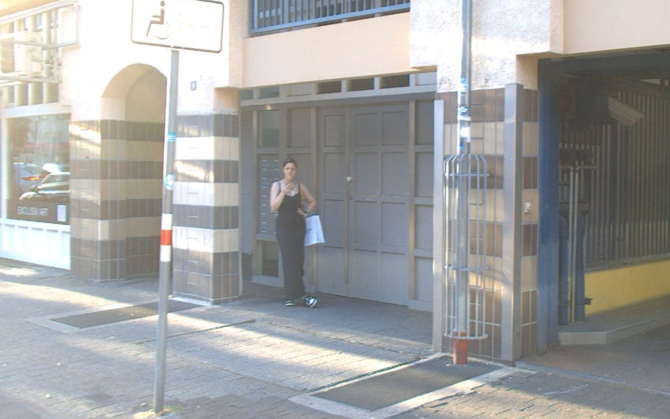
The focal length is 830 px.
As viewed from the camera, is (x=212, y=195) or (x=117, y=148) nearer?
(x=212, y=195)

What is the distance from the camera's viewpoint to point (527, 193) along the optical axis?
20.9ft

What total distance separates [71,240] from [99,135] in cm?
199

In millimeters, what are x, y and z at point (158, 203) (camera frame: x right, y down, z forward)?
(-2473, -87, 11897)

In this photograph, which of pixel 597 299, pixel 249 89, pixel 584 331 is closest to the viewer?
pixel 584 331

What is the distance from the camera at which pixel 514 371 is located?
20.4 feet

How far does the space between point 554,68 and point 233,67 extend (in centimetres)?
383

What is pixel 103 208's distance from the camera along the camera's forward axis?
36.4 feet

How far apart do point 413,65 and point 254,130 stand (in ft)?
14.0

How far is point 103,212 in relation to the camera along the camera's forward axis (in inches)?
437

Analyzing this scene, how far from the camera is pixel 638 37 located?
5.74 meters

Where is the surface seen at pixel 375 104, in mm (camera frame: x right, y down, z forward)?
(458, -1140, 9411)

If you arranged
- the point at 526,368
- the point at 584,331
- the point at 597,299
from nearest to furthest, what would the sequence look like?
the point at 526,368 < the point at 584,331 < the point at 597,299

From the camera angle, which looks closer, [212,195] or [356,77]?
[356,77]

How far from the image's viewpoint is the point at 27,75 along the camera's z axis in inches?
463

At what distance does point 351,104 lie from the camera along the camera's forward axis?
9.64m

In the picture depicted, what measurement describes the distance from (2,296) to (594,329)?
274 inches

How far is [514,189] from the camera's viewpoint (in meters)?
6.27

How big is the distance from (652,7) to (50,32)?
9.61 metres

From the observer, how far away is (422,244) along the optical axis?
8975mm

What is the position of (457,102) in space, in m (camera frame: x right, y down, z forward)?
(0.99, -0.83, 6.68)

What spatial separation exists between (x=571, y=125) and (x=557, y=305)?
68.2 inches

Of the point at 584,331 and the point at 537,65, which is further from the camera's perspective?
the point at 584,331
